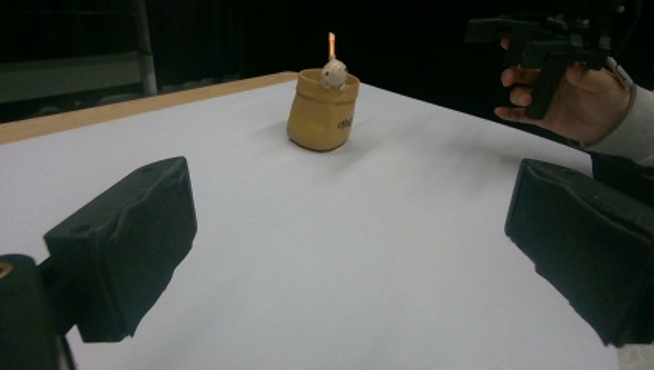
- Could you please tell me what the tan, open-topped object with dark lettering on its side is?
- A small bag-like container
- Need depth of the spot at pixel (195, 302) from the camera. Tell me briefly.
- The spot at pixel (195, 302) sits about 0.203m away.
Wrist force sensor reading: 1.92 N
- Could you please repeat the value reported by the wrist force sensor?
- 1.92 N
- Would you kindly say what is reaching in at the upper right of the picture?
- It is a person's hand holding a black device.
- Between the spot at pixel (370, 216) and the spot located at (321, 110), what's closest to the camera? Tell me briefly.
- That's the spot at pixel (370, 216).
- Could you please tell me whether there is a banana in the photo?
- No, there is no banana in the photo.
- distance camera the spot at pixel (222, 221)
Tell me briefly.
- Its depth is about 0.271m.
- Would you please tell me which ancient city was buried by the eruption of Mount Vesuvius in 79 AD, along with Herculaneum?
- The city of Pompeii was buried by that eruption.
